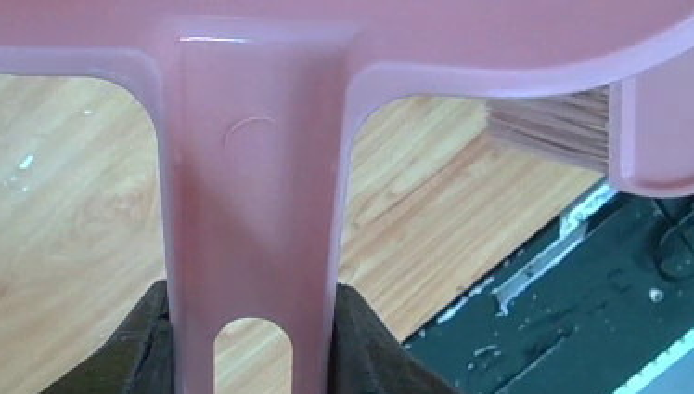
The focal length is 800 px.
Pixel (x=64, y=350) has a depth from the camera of 407 mm.
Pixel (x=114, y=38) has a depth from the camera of 105 mm.
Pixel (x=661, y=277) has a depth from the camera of 484 mm.
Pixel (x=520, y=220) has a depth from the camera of 454 mm.
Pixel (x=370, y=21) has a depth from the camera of 111 mm.
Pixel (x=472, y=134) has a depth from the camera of 431 mm.
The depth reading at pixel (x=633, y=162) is 299 mm.
